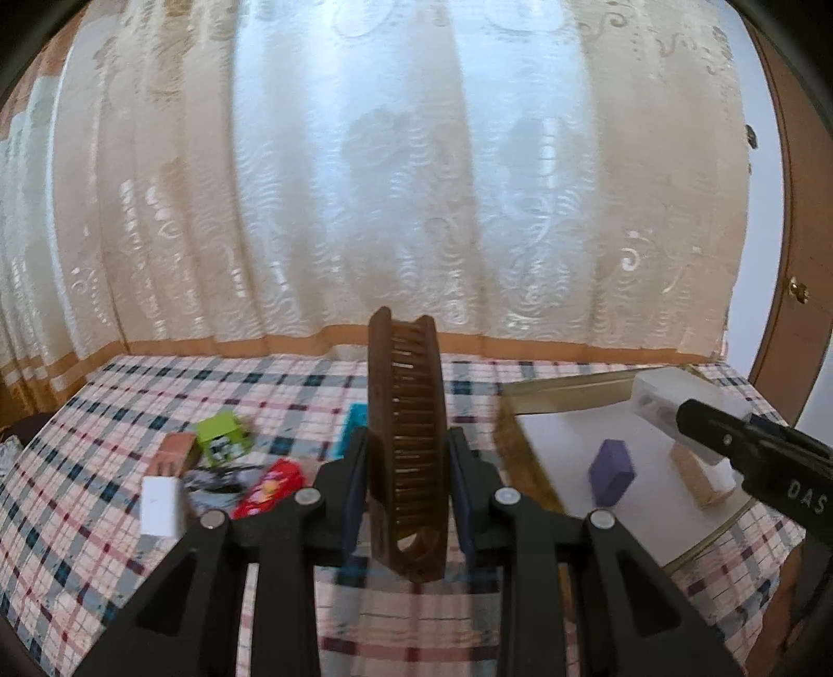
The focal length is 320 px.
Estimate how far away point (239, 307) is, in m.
0.369
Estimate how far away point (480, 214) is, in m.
0.316
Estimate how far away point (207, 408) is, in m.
0.303
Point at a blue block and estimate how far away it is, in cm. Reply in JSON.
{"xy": [611, 471], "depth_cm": 18.1}
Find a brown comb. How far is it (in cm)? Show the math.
Pixel: (406, 398)
Endpoints: (370, 444), (444, 444)
Size in pixels = 444 − 370 = 74 px
Real size ≈ 2.6 cm
Depth = focal length × real size / size in pixels = 320 × 2.6 / 74 = 11.2 cm
